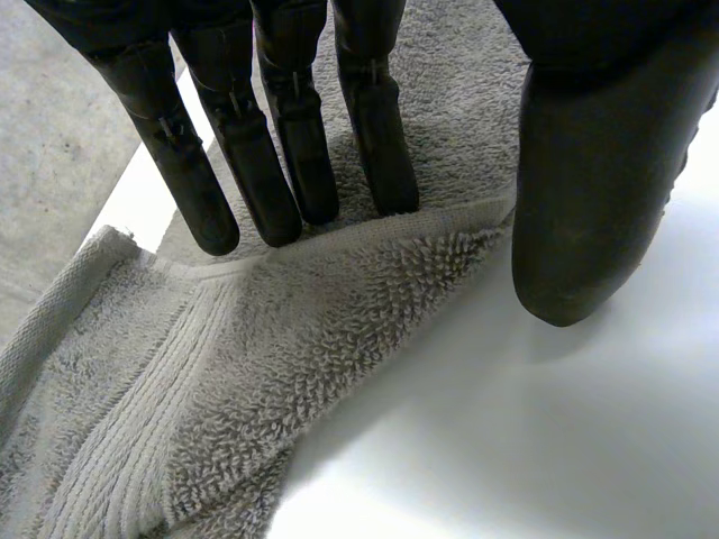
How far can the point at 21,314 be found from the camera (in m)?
0.53

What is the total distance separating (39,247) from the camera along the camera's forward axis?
0.56 m

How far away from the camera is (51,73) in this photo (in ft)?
2.04

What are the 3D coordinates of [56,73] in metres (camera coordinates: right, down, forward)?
(-0.437, -0.288, 0.629)

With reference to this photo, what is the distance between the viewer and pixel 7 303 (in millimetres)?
523

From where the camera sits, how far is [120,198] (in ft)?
1.99

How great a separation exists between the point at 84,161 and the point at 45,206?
92 mm

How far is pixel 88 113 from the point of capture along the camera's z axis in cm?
65.1

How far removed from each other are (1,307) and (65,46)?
39.8cm

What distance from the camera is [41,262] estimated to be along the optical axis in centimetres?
55.9

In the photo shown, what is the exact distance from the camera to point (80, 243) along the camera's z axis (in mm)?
600

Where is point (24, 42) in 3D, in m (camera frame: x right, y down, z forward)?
(-0.466, -0.320, 0.606)

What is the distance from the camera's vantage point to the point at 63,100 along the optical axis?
2.056 feet

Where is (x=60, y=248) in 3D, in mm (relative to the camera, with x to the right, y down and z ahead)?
(-399, -33, 580)
